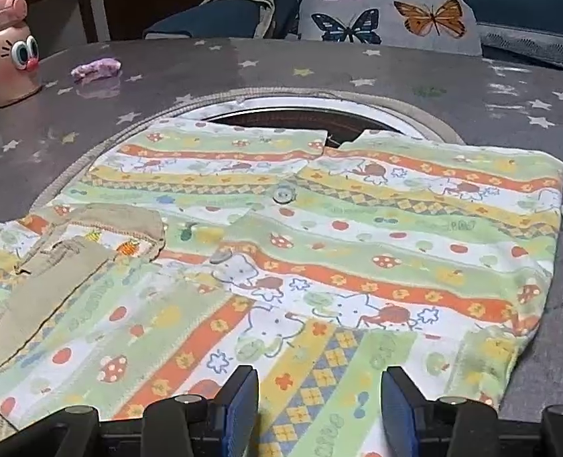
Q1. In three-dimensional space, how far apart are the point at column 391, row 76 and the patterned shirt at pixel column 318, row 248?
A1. Roughly 0.300 m in a straight line.

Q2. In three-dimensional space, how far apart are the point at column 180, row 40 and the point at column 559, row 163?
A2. Roughly 0.594 m in a straight line.

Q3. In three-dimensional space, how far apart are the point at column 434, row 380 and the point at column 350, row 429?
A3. Roughly 0.037 m in a straight line.

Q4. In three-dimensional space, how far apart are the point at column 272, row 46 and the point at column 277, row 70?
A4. Roughly 0.109 m in a straight line.

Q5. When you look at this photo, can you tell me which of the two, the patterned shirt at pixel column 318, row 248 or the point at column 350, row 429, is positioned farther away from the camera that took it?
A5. The patterned shirt at pixel column 318, row 248 is further.

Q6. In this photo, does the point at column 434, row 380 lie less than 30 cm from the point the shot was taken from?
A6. Yes.

